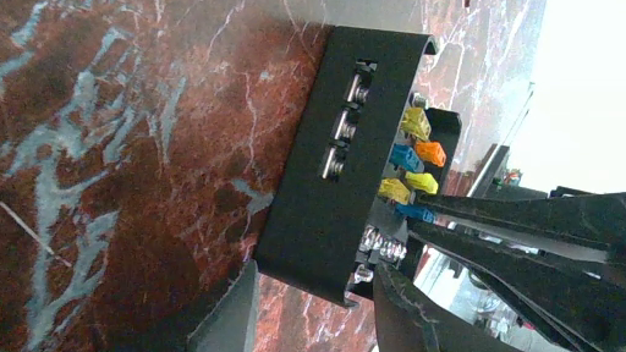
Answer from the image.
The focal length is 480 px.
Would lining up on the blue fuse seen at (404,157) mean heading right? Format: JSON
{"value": true}
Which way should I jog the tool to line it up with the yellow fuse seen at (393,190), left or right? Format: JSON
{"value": "right"}
